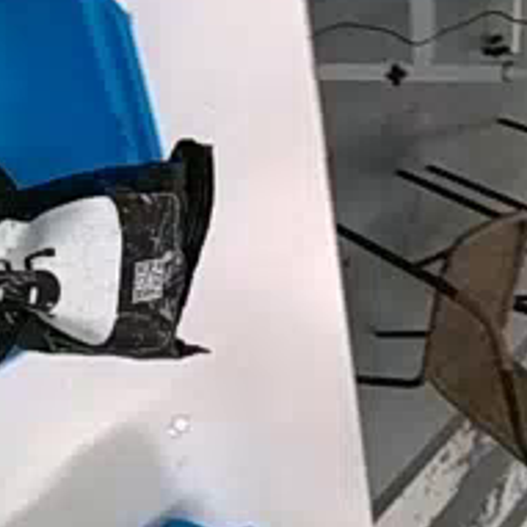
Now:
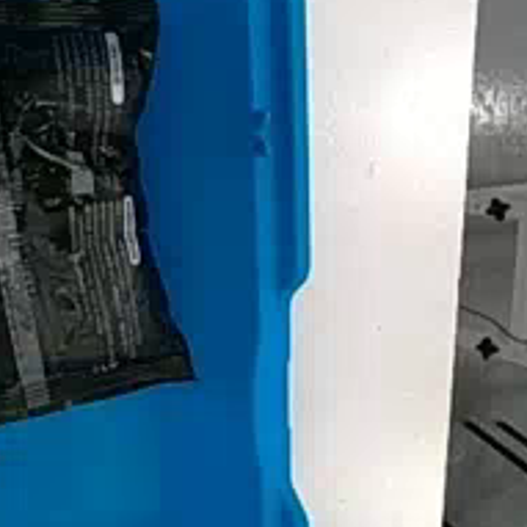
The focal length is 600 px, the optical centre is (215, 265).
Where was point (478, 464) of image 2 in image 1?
[417, 211]
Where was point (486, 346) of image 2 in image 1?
[395, 73]
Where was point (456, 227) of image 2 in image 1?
out of view
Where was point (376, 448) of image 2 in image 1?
[236, 53]
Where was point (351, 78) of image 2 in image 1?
out of view
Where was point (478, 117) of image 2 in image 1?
out of view
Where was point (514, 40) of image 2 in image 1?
out of view
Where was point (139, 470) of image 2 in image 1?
out of view
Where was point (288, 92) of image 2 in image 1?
out of view
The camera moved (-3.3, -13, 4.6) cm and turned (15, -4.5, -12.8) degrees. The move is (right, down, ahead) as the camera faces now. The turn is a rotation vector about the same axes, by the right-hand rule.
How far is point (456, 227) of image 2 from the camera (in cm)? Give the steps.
Match in image 1: out of view, so can't triangulate
Depth ≈ 34.8 cm
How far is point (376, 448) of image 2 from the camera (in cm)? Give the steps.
Match in image 1: (236, 53)
Lens distortion: small
Corrected for the turn = (236, 53) rotated by (-15, 4.5, 12.8) degrees = (308, 230)
Shift in y = 230 − 448 = -218 px
Pixels from centre = 230 − 265 = -35 px
Depth = (focal length × move down − pixels from centre × move ahead) ÷ shift = (600 × (-13) − (-35) × 4.6) ÷ (-218) = (-7800 − (-161)) ÷ (-218) = -7639 ÷ (-218) = 35.0 cm
